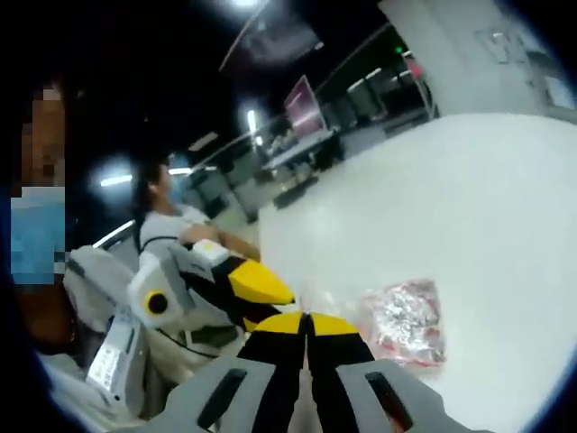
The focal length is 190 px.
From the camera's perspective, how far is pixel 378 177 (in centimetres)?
41.9

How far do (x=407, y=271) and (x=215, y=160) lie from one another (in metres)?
3.951

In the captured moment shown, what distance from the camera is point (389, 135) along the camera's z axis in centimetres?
189.6

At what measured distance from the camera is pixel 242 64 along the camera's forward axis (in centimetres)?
62.7

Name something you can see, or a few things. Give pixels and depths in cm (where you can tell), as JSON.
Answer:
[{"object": "bag", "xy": [406, 320], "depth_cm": 12.1}, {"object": "white table", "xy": [469, 198]}]

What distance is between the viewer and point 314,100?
0.594 metres

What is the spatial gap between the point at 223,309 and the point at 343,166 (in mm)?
647

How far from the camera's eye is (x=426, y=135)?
569 millimetres

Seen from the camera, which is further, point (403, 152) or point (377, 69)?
point (377, 69)

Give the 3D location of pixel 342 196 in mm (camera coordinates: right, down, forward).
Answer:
(95, -64, 425)

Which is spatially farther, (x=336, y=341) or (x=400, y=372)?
(x=336, y=341)

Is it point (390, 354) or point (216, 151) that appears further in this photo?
point (216, 151)

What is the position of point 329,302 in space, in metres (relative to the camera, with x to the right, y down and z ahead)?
(0.030, 0.080, 0.183)

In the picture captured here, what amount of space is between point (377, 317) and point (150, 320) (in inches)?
7.50

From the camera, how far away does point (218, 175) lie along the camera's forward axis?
349.4cm

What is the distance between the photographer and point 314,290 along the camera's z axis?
0.211 metres

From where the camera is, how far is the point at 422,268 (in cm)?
15.6

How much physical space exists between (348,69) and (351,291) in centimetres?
370.1
